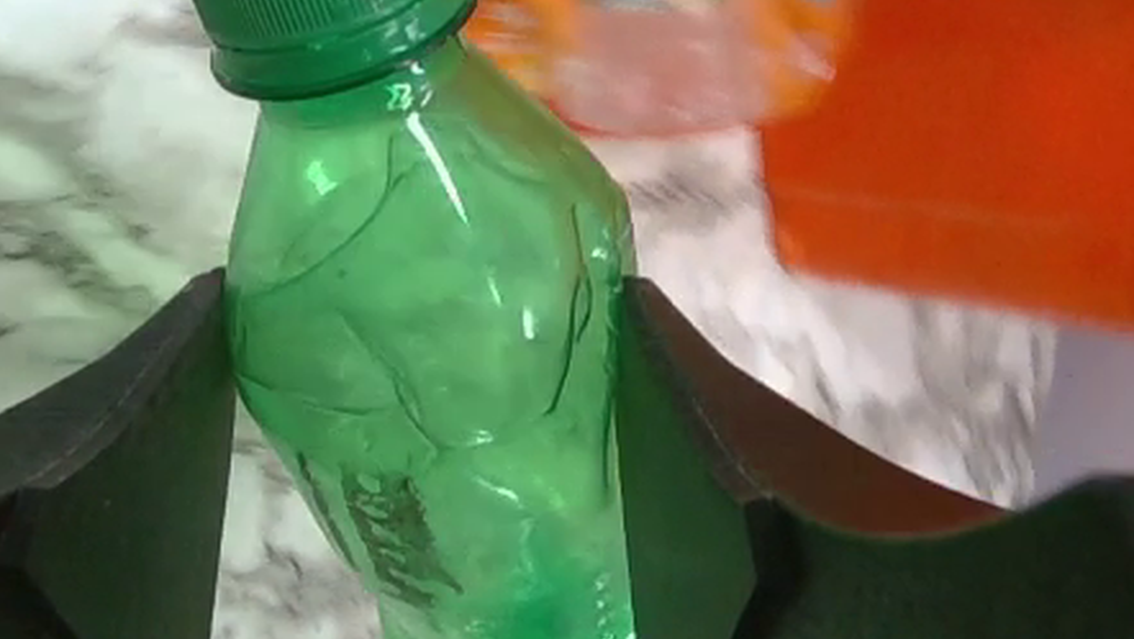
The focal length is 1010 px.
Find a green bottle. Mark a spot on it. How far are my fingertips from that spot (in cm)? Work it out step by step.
Where the fingertips would meet: at (429, 301), depth ≈ 14.9 cm
Green bottle: at (429, 257), depth ≈ 11.8 cm
Forward = object depth − fingertip depth = 11.8 − 14.9 = -3.1 cm
Right of the fingertips ≈ 0.1 cm
Down from the fingertips ≈ -0.9 cm
Distance = √(forward² + right² + down²) = √((-3.1)² + 0.1² + (-0.9)²) = 3.2 cm
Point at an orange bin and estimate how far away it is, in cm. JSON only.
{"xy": [1045, 129], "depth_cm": 31.1}
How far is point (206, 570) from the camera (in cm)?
12.0
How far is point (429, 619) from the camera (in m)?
0.152
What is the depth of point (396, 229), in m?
0.117
